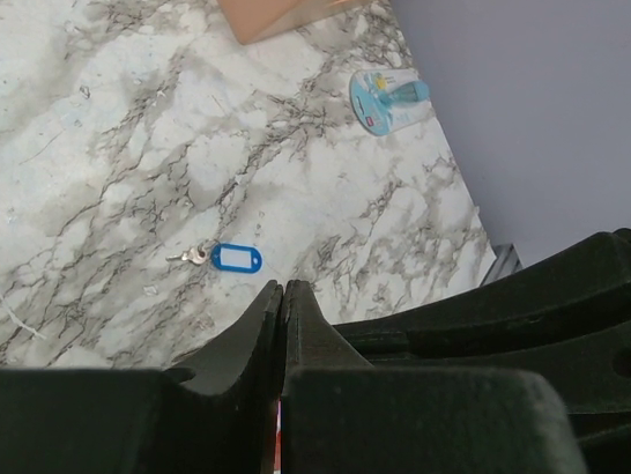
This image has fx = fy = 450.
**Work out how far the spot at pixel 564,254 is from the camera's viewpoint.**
About 145 mm.

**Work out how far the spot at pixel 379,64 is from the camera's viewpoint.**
About 571 mm.

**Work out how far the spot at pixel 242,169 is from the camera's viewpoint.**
About 393 mm.

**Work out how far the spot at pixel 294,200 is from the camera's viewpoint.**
About 430 mm.

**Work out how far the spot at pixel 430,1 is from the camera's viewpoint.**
About 616 mm.

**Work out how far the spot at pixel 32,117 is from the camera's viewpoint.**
About 282 mm.

